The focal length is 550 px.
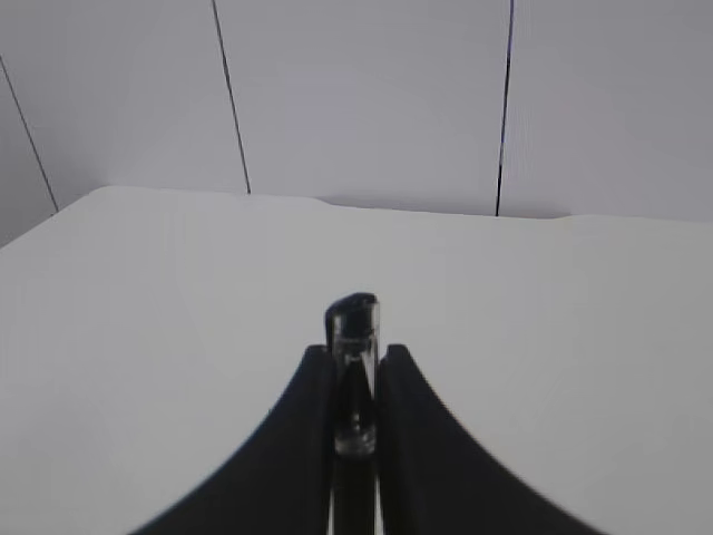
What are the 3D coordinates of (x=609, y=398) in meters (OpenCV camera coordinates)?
(0.219, 0.133, 0.481)

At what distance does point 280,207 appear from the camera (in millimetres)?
856

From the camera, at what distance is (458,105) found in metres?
0.714

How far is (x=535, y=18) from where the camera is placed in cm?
63.5

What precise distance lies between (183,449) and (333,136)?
477 millimetres

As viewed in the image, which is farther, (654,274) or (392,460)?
(654,274)

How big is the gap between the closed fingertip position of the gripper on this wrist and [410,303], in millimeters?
503

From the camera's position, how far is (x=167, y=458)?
1.512ft

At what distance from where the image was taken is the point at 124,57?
32.27 inches

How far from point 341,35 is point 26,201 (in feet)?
2.464

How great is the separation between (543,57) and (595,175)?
0.564 feet

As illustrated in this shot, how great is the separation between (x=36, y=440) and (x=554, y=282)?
547 millimetres

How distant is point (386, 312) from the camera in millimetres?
609

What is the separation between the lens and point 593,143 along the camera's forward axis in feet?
2.284

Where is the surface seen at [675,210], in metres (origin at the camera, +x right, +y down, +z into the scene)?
(0.412, -0.047, 0.717)

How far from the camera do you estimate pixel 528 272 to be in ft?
2.150

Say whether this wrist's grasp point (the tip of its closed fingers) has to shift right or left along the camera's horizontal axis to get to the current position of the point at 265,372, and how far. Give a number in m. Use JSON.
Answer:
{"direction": "left", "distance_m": 0.091}

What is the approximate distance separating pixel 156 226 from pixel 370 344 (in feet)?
2.575

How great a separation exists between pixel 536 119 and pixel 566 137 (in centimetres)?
4.5

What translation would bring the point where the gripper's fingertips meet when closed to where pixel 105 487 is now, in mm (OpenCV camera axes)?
(-201, 168, 320)

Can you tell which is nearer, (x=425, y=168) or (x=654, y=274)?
(x=654, y=274)

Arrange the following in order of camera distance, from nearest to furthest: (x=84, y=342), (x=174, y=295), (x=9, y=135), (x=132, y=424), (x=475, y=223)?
(x=132, y=424) < (x=84, y=342) < (x=174, y=295) < (x=475, y=223) < (x=9, y=135)

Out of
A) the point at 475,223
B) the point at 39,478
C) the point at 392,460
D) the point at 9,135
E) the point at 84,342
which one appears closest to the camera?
the point at 392,460

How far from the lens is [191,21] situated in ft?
2.483

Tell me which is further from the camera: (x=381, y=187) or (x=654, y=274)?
(x=381, y=187)

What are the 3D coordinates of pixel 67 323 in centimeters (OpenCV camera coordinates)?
(-33.6, 9.0, 63.5)

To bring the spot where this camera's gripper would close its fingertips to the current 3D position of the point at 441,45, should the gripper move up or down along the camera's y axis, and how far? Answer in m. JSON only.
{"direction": "up", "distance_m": 0.274}
